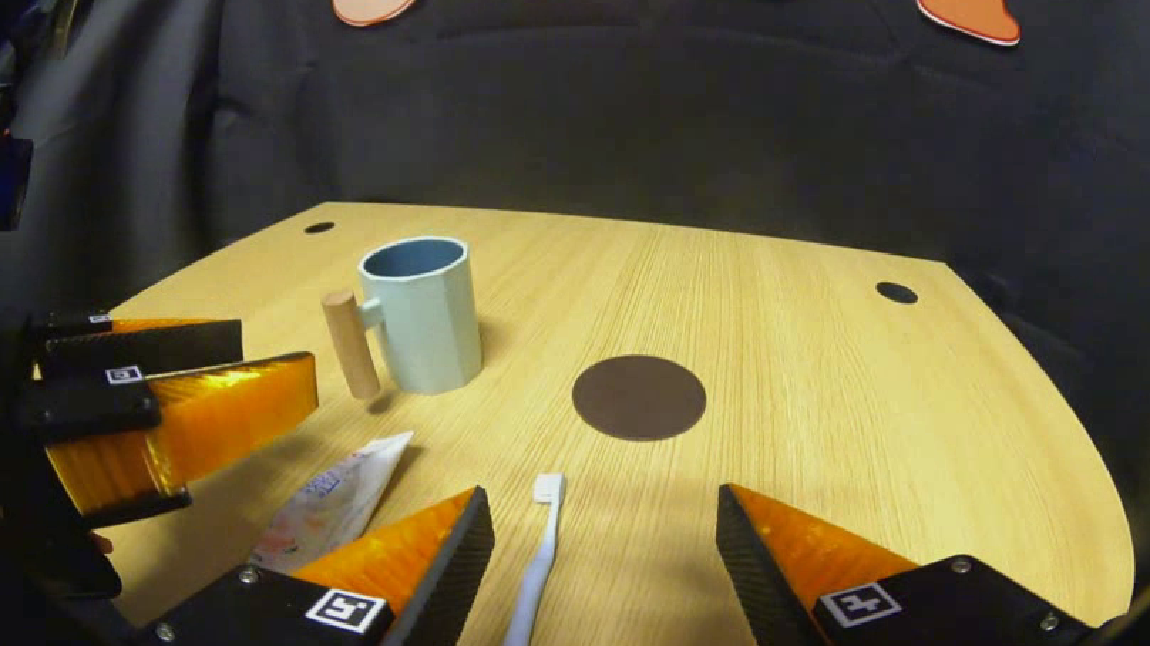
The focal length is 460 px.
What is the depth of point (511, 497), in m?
0.209
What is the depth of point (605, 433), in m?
0.253
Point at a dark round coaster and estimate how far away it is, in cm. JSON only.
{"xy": [638, 397], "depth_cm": 28.0}
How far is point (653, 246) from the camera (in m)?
0.515
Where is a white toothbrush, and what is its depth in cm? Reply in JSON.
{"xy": [524, 609], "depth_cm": 14.6}
